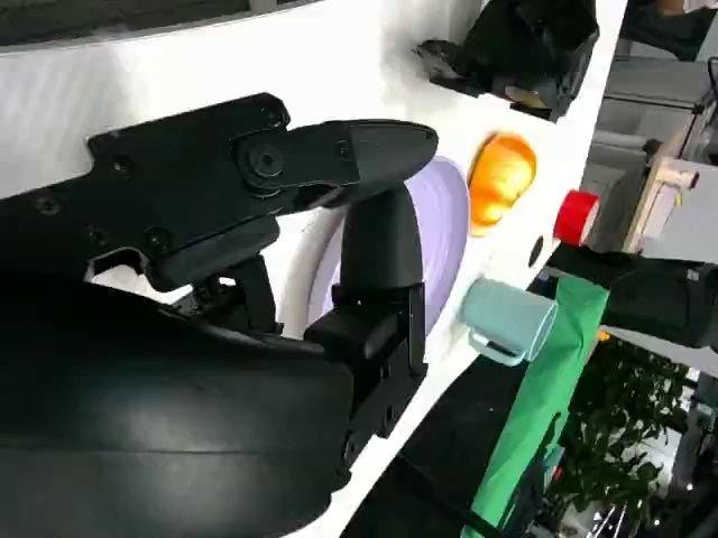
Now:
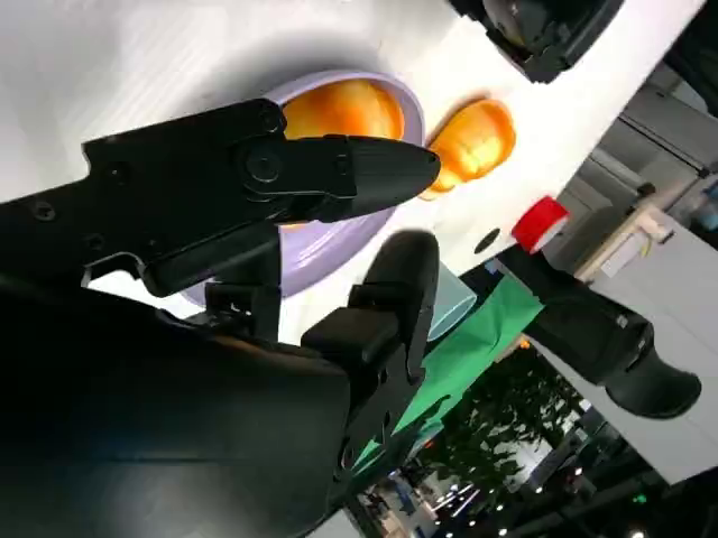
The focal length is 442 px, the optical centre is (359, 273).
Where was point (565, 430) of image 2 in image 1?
[687, 410]
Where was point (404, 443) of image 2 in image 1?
[533, 479]
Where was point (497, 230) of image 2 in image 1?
[541, 238]
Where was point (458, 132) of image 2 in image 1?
[488, 170]
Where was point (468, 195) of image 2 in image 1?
[512, 218]
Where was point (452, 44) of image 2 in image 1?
[460, 105]
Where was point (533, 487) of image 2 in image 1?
[681, 485]
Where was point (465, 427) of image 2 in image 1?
[580, 445]
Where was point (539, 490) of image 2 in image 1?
[690, 486]
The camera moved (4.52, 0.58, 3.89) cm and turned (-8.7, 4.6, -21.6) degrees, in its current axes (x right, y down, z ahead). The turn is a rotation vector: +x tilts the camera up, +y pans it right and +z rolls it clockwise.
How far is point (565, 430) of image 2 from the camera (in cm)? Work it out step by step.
Match in image 1: (687, 410)
Lens distortion: small
Corrected for the turn = (687, 410) rotated by (8.7, -4.6, 21.6) degrees = (568, 429)
Shift in x = 568 - 565 = 3 px, too small to triangulate
Estimated depth: about 441.3 cm
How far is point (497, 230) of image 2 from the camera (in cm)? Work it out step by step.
Match in image 1: (541, 238)
Lens distortion: small
Corrected for the turn = (541, 238) rotated by (8.7, -4.6, 21.6) degrees = (516, 235)
Shift in x = 516 - 497 = 19 px
Pixels from centre = 516 - 359 = 157 px
Depth = (focal length * move right - pixels from centre * move ahead) / shift = (442 * 4.52 - 157 * 3.89) / 19 = (1997.84 - 610.73) / 19 = 1387.11 / 19 = 73.0 cm
